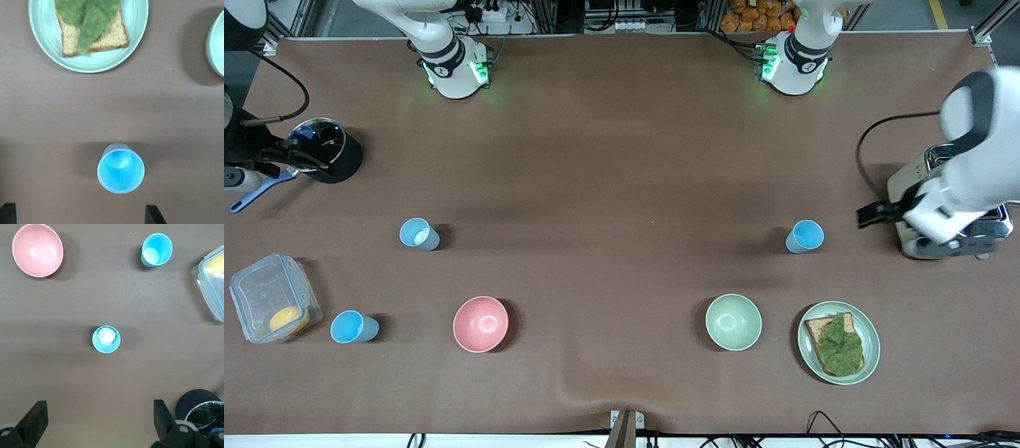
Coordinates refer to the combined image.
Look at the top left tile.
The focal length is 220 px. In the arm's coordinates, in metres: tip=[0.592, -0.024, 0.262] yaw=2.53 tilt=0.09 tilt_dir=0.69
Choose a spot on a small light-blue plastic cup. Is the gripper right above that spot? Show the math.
Small light-blue plastic cup: at (120, 167)
Spot straight below the gripper: (93, 140)
Gap right in the picture ≈ 0.056 m
Gap up in the picture ≈ -0.055 m
Picture right, in the arm's axes = (cos(yaw), sin(yaw)) = (cos(2.53), sin(2.53)) = (-0.819, 0.574)
Picture up, in the arm's axes = (-sin(yaw), cos(yaw)) = (-0.574, -0.819)
Move = gap right × picture right + gap up × picture up = 0.056 × (-0.819, 0.574) + (-0.055) × (-0.574, -0.819) = (-0.014, 0.077) m
New position = tip + move = (0.592, -0.024) + (-0.014, 0.077) = (0.578, 0.053) m
Distance to move = √((-0.014)² + 0.077²) = 0.078 m
Lined up (within 0.02 m)? 0.078 ≥ 0.02, so no
